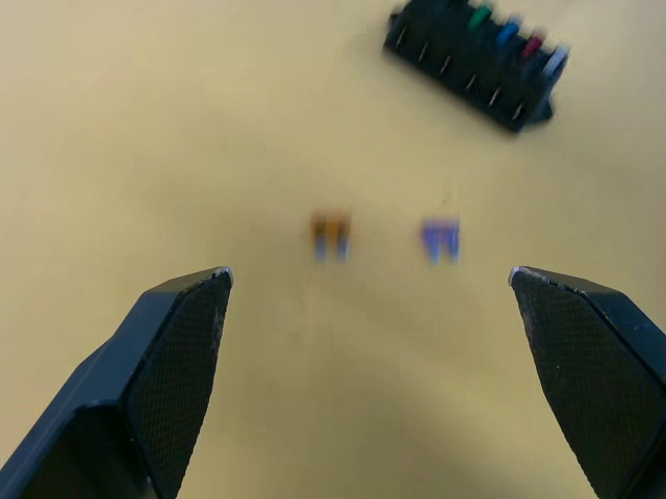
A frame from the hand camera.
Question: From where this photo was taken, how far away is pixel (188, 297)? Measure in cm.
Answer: roughly 8 cm

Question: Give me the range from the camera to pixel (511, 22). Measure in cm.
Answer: roughly 20 cm

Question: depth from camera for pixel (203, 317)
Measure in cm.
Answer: roughly 8 cm

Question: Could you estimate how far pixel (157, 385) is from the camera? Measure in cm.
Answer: roughly 6 cm

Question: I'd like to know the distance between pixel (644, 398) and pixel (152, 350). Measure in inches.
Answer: roughly 3 in

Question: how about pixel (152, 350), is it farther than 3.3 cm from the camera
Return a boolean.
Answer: true

